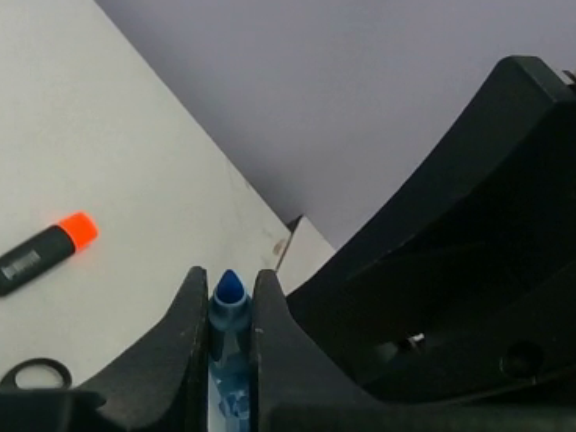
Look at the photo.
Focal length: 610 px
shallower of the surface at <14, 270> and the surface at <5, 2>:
surface at <14, 270>
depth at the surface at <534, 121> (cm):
15
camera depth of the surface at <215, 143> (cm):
81
